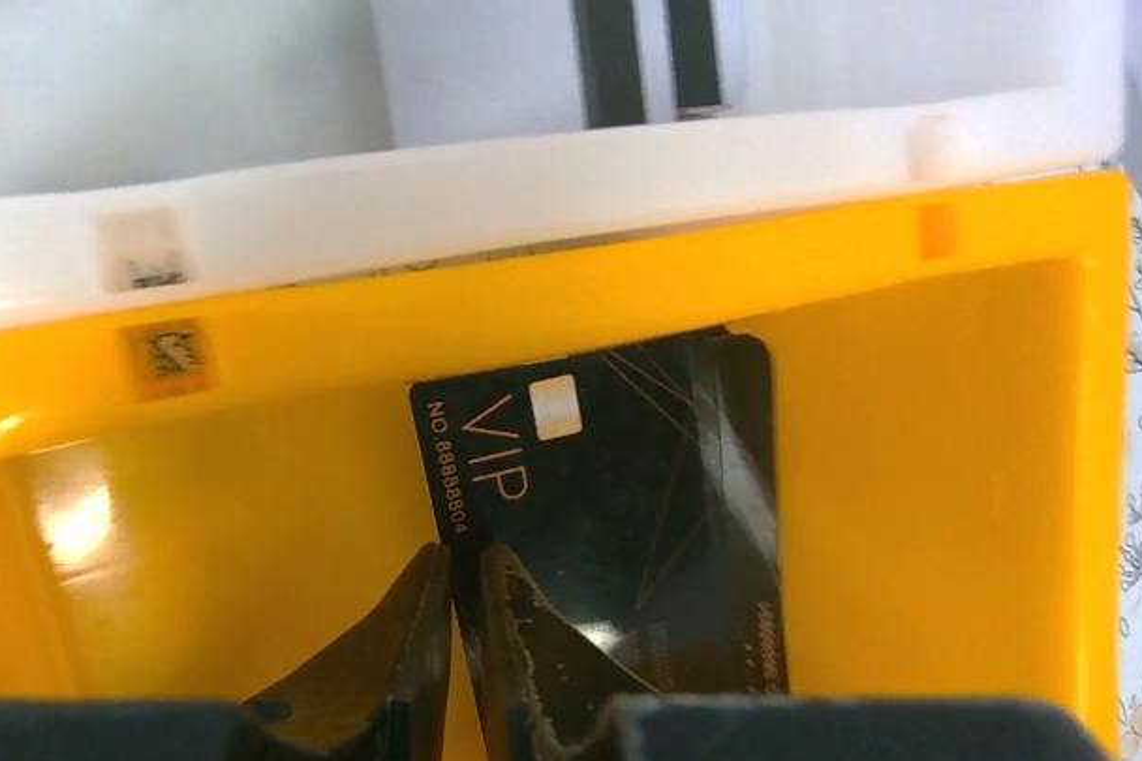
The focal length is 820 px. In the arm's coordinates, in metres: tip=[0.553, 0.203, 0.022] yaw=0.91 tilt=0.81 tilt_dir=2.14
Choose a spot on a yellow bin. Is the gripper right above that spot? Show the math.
Yellow bin: at (36, 521)
Where the gripper would land: (449, 550)
Gap right in the image: about -0.072 m
Gap up in the image: about 0.010 m
Image right, in the arm's axes = (cos(yaw), sin(yaw)) = (cos(0.91), sin(0.91)) = (0.614, 0.790)
Image up, in the arm's axes = (-sin(yaw), cos(yaw)) = (-0.790, 0.614)
Move = gap right * image right + gap up * image up = -0.072 * (0.614, 0.790) + 0.010 * (-0.790, 0.614) = (-0.052, -0.051) m
New position = tip + move = (0.553, 0.203) + (-0.052, -0.051) = (0.501, 0.152) m
Length of the move = sqrt((-0.052)^2 + (-0.051)^2) = 0.073 m
Lined up (within 0.02 m)? 0.073 >= 0.02, so no
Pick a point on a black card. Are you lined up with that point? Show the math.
Black card: at (596, 451)
Where the gripper would land: (449, 550)
Gap right in the image: about 0.030 m
Gap up in the image: about 0.018 m
Image right, in the arm's axes = (cos(yaw), sin(yaw)) = (cos(0.91), sin(0.91)) = (0.614, 0.790)
Image up, in the arm's axes = (-sin(yaw), cos(yaw)) = (-0.790, 0.614)
Move = gap right * image right + gap up * image up = 0.030 * (0.614, 0.790) + 0.018 * (-0.790, 0.614) = (0.004, 0.035) m
New position = tip + move = (0.553, 0.203) + (0.004, 0.035) = (0.557, 0.238) m
Length of the move = sqrt(0.004^2 + 0.035^2) = 0.035 m
Lined up (within 0.02 m)? 0.035 >= 0.02, so no
